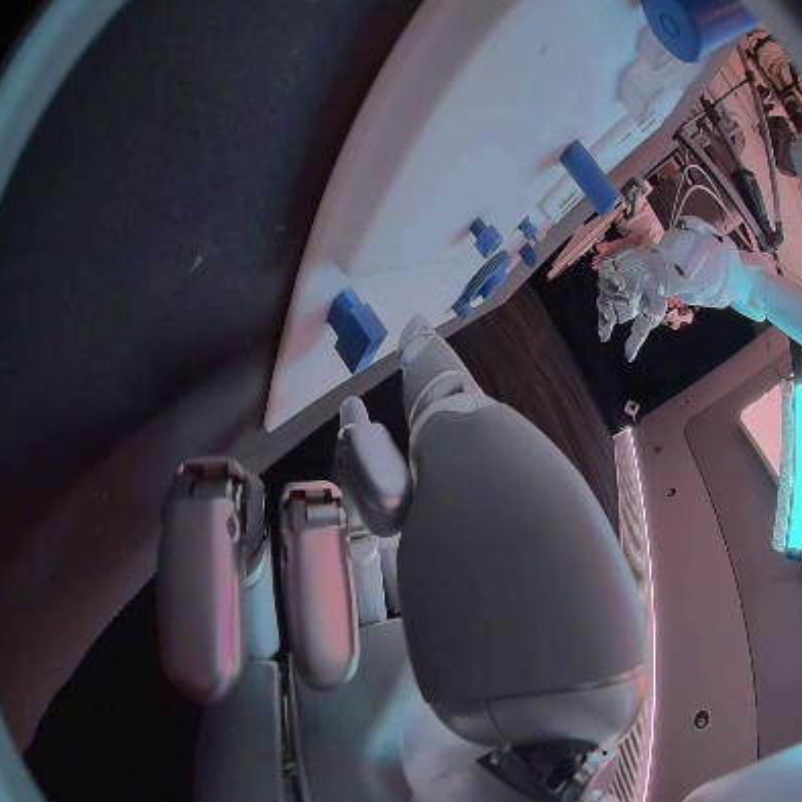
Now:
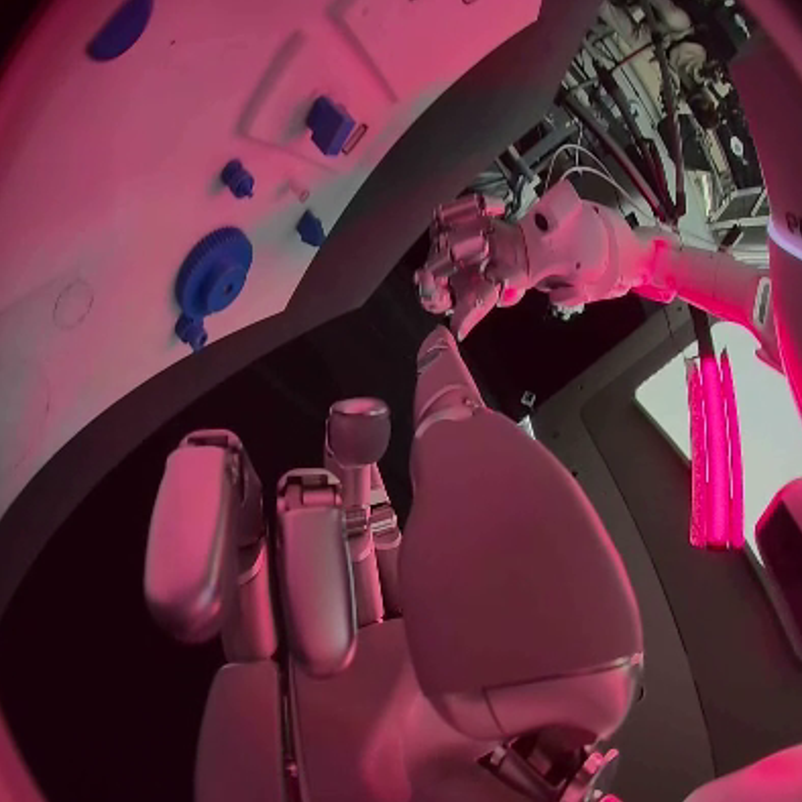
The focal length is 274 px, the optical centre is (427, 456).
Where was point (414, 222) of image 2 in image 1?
[561, 241]
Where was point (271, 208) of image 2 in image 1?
[520, 241]
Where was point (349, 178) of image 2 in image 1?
[551, 223]
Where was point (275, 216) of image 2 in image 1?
[518, 246]
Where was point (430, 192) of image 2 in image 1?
[578, 220]
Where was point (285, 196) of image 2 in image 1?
[528, 235]
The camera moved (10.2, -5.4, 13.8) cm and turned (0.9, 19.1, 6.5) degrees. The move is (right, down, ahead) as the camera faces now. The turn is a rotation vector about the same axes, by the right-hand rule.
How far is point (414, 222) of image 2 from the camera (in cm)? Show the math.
In image 1: (561, 241)
Lens distortion: too large to triangulate
Estimated depth ≈ 45.7 cm
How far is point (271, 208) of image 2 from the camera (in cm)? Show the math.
In image 1: (520, 241)
Lens distortion: too large to triangulate
Estimated depth ≈ 14.8 cm
